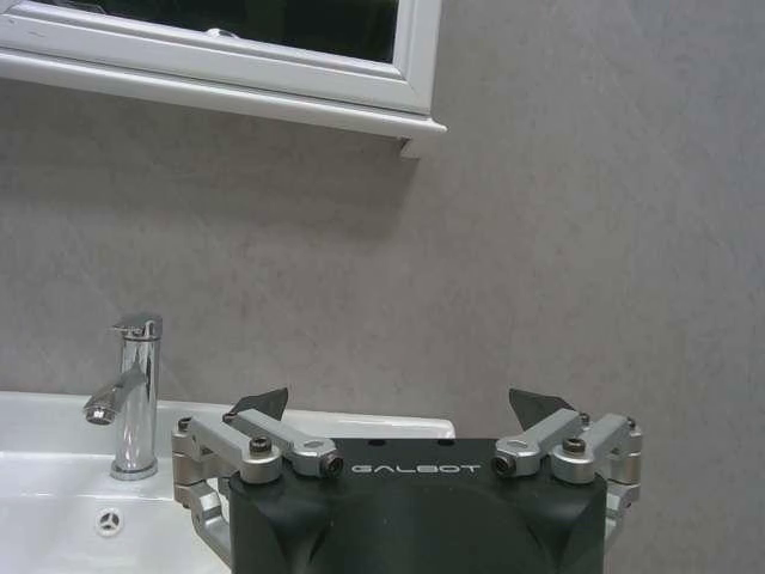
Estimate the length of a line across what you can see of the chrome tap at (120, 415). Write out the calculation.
Real size ≈ 19.1 cm
Edges: (118, 478), (125, 317)
Size in the image = √((125 - 118)² + (478 - 317)²) = 161 px
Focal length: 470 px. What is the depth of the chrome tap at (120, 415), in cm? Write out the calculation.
Distance = focal length · real size / size in the image = 470 · 19.1 / 161 = 55.8 cm
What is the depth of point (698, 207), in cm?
71.7
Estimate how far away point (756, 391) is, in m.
0.748
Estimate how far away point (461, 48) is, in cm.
65.1
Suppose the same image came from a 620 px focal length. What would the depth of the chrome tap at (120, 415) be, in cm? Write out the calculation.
Distance = focal length · real size / size in the image = 620 · 19.1 / 161 = 73.6 cm
